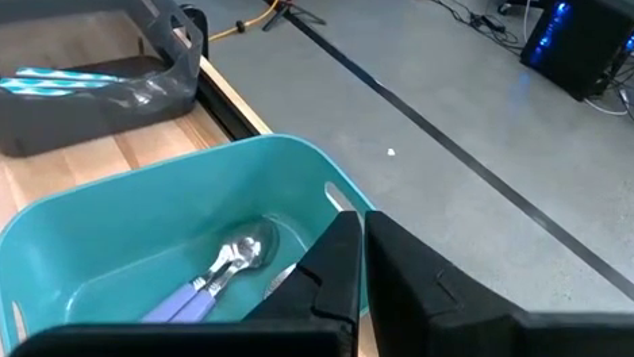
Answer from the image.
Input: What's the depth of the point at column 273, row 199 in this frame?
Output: The depth is 35.6 centimetres.
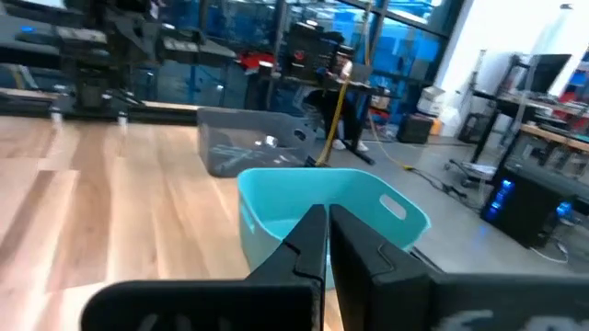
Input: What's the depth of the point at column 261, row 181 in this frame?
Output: The depth is 37.0 centimetres.
